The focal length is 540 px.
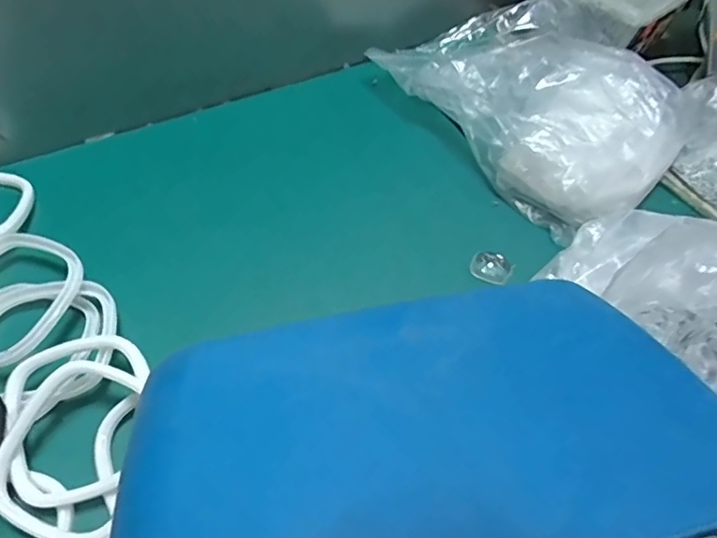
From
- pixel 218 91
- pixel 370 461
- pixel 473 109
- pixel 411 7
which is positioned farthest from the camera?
pixel 411 7

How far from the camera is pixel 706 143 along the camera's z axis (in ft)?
2.251

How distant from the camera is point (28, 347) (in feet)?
1.513

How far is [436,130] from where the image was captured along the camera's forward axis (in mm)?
706

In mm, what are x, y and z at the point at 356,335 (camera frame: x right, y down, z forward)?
(-1, 29, 232)

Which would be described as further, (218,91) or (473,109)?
(218,91)

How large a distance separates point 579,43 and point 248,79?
438 mm

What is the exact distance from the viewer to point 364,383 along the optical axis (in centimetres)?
21.8

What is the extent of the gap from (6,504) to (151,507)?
29.6 cm

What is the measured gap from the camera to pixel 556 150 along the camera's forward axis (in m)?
0.582

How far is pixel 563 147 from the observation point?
584 millimetres

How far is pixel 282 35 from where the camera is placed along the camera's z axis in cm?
76.0

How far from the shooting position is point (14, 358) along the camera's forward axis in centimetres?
45.8

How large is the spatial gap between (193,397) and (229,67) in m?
0.640

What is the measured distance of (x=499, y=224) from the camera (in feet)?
2.131

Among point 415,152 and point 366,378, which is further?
point 415,152

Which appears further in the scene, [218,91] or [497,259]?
[218,91]

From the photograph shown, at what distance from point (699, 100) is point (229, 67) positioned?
639 millimetres

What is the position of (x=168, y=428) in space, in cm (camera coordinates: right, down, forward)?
(-7.3, 6.2, 20.3)

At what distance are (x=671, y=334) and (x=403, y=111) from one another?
0.415 meters

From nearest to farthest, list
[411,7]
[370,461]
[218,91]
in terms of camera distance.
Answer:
[370,461], [218,91], [411,7]

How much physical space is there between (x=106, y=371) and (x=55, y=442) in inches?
3.25

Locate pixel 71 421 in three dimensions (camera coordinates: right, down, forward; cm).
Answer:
(-24.5, 13.1, 44.7)
